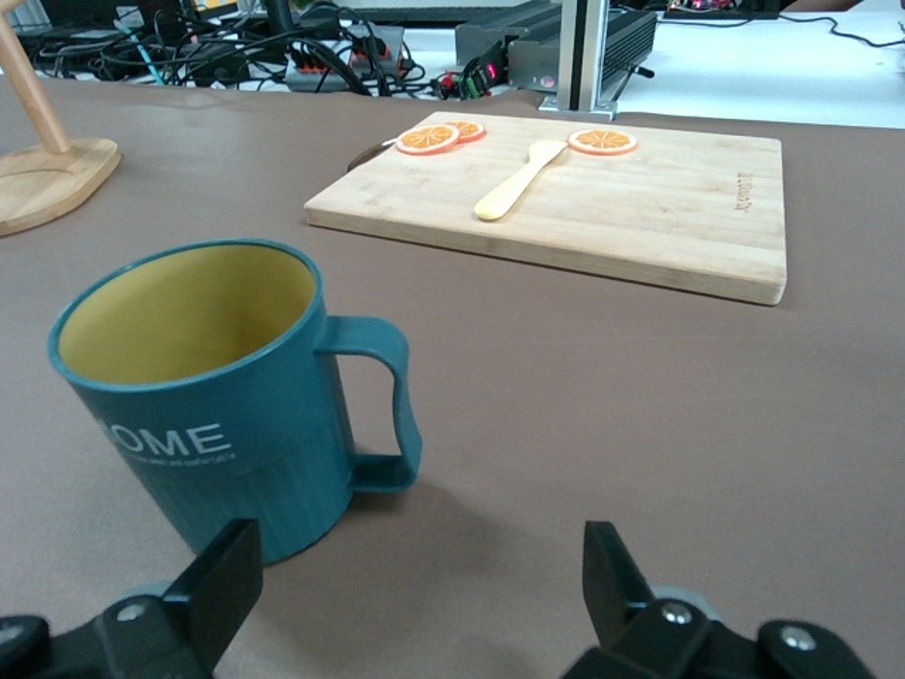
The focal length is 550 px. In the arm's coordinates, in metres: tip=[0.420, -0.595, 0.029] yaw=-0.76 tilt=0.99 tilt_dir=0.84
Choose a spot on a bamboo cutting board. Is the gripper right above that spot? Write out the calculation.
Bamboo cutting board: pixel (680, 212)
Spot straight below the gripper: (433, 614)
Error right in the picture ≈ 0.166 m
Error up in the picture ≈ 0.260 m
Picture right, in the arm's axes = (cos(yaw), sin(yaw)) = (cos(-0.76), sin(-0.76)) = (0.725, -0.689)
Picture up, in the arm's axes = (-sin(yaw), cos(yaw)) = (0.689, 0.725)
Move = error right * picture right + error up * picture up = 0.166 * (0.725, -0.689) + 0.260 * (0.689, 0.725) = (0.299, 0.074) m
Goal = tip + move = (0.420, -0.595) + (0.299, 0.074) = (0.719, -0.521) m
Distance to move = sqrt(0.299^2 + 0.074^2) = 0.308 m
Lined up (within 0.02 m)? 0.308 >= 0.02, so no
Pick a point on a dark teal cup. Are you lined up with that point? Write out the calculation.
Dark teal cup: pixel (200, 352)
Spot straight below the gripper: (433, 614)
Error right in the picture ≈ -0.093 m
Error up in the picture ≈ 0.083 m
Picture right, in the arm's axes = (cos(yaw), sin(yaw)) = (cos(-0.76), sin(-0.76)) = (0.725, -0.689)
Picture up, in the arm's axes = (-sin(yaw), cos(yaw)) = (0.689, 0.725)
Move = error right * picture right + error up * picture up = -0.093 * (0.725, -0.689) + 0.083 * (0.689, 0.725) = (-0.010, 0.124) m
Goal = tip + move = (0.420, -0.595) + (-0.010, 0.124) = (0.410, -0.471) m
Distance to move = sqrt((-0.010)^2 + 0.124^2) = 0.124 m
Lined up (within 0.02 m)? 0.124 >= 0.02, so no
